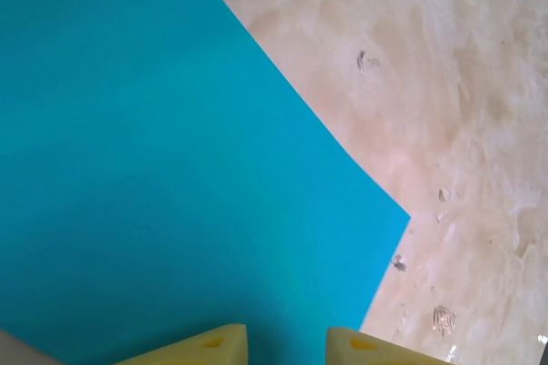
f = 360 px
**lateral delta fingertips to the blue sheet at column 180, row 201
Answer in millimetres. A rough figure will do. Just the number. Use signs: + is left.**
+27

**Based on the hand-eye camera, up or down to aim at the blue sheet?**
up

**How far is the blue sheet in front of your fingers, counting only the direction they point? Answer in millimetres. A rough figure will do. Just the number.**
13

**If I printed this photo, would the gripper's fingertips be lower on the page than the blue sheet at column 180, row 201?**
yes

